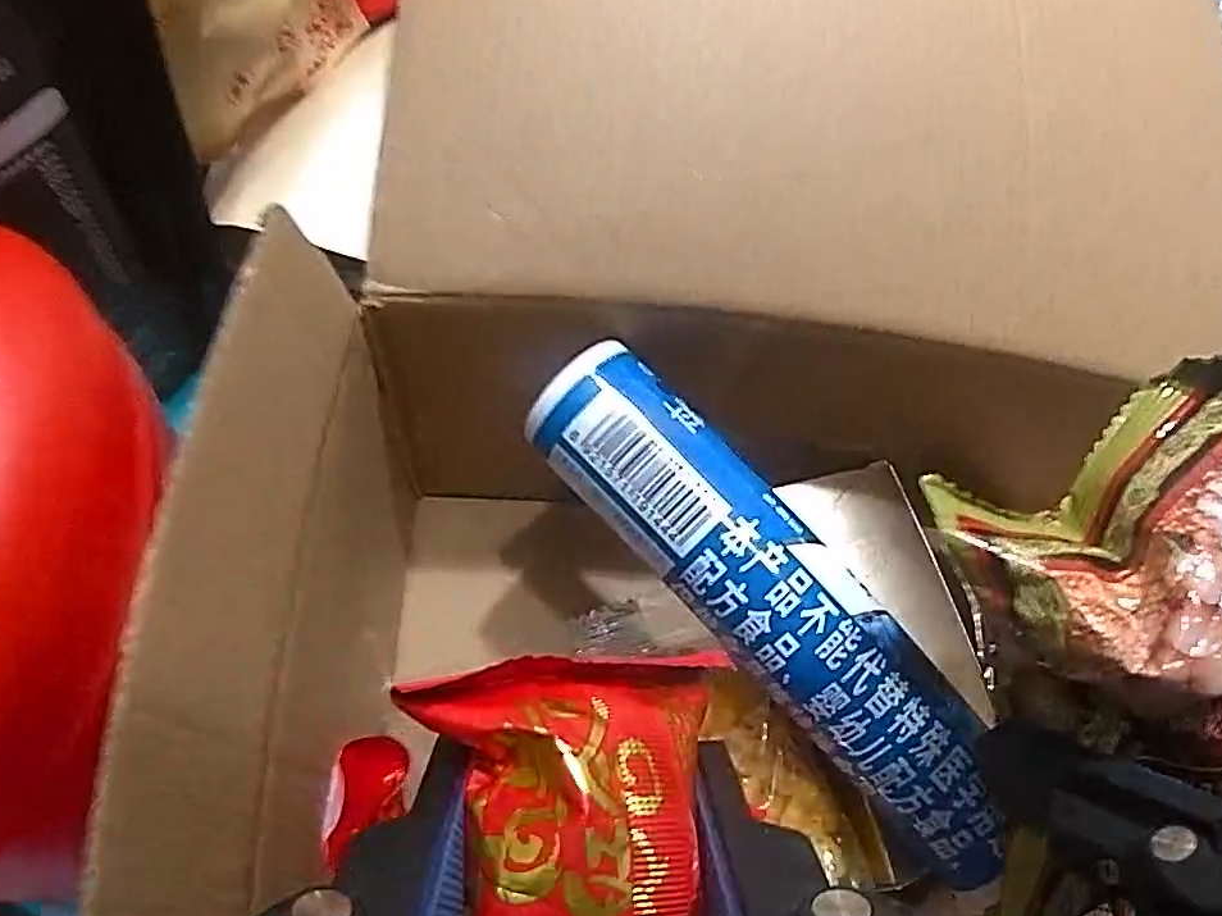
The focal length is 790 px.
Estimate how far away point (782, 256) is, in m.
0.146
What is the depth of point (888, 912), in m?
0.074
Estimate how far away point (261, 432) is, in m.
0.113
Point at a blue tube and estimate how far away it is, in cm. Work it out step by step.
Position in the image: (755, 613)
Endpoints: (737, 664), (844, 565)
Size in the image = √((844 − 737)² + (664 − 565)²) = 146 px
True size ≈ 2.7 cm
Distance from the camera = focal length × true size ÷ size in the image = 790 × 2.7 ÷ 146 = 14.6 cm
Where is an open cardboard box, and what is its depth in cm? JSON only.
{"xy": [269, 613], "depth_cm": 12.0}
